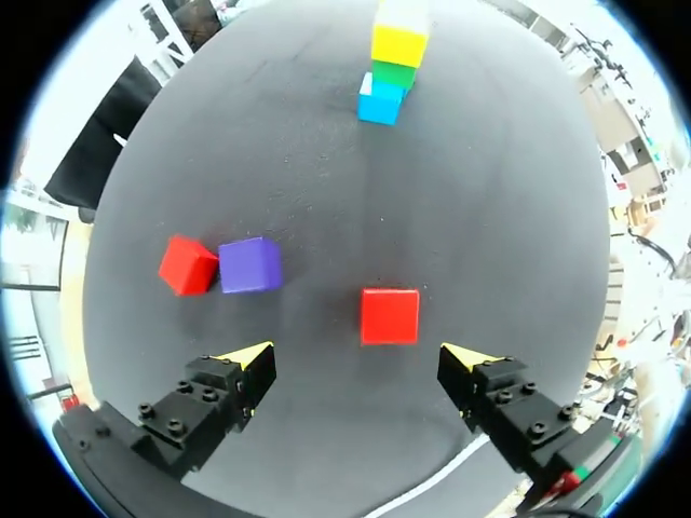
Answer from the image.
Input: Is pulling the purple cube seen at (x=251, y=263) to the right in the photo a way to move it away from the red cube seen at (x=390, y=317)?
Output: no
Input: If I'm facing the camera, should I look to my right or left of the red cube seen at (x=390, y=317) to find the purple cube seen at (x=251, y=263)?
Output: right
